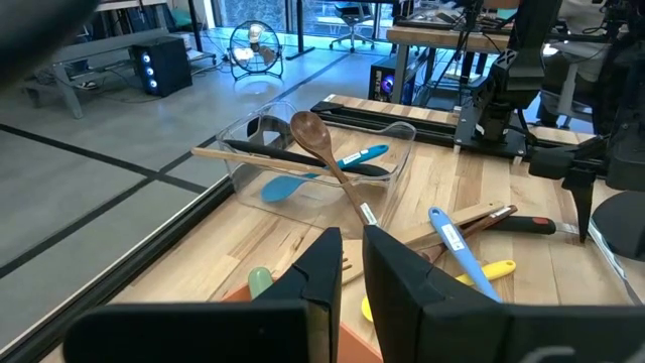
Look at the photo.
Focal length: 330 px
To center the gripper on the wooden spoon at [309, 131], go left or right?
left
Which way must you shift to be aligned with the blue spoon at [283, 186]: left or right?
left
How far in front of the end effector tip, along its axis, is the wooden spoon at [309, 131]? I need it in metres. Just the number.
0.364
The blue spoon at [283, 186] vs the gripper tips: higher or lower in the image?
higher
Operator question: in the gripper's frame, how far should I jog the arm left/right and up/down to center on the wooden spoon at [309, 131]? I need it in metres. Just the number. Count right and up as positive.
-0.032, -0.032
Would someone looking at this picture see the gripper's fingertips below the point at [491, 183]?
yes
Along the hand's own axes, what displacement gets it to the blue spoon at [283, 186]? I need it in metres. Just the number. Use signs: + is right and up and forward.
-0.073, -0.114, 0.364
